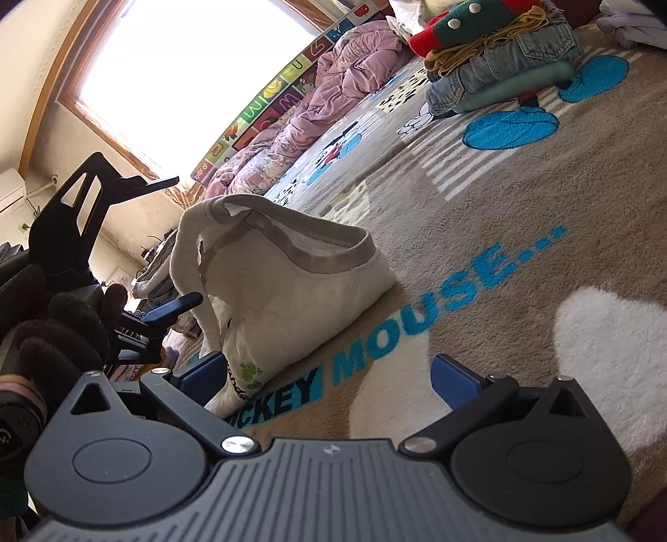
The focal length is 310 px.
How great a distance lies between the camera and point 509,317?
5.50 inches

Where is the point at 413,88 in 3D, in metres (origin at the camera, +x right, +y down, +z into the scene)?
(0.203, -0.465, 0.623)

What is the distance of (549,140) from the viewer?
17.8 cm

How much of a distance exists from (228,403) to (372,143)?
1.620 feet

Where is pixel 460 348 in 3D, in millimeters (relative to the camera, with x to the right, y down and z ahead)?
(70, 36, 153)

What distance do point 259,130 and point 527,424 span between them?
6.149 ft

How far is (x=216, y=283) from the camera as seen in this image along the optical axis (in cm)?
28.6

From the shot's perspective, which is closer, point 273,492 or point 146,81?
point 273,492

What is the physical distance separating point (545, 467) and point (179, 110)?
2.187 meters

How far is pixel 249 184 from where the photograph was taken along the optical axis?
1469mm

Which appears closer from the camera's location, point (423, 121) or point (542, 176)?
point (542, 176)

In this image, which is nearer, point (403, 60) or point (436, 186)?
point (436, 186)

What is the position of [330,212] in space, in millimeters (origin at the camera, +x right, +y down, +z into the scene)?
(1, -104, 462)

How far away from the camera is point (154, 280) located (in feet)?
1.940

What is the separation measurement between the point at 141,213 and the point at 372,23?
1.947 m

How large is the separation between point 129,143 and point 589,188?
7.826 ft

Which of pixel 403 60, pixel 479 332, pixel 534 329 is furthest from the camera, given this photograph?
pixel 403 60

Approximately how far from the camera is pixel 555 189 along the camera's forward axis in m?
0.153

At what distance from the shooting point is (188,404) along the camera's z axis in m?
0.069

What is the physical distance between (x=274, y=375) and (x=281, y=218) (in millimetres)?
136

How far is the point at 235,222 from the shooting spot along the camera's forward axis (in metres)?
0.245

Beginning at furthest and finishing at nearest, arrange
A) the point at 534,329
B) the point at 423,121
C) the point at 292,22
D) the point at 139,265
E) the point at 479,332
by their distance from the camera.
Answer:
the point at 139,265, the point at 292,22, the point at 423,121, the point at 479,332, the point at 534,329

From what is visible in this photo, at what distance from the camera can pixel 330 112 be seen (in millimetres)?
1257
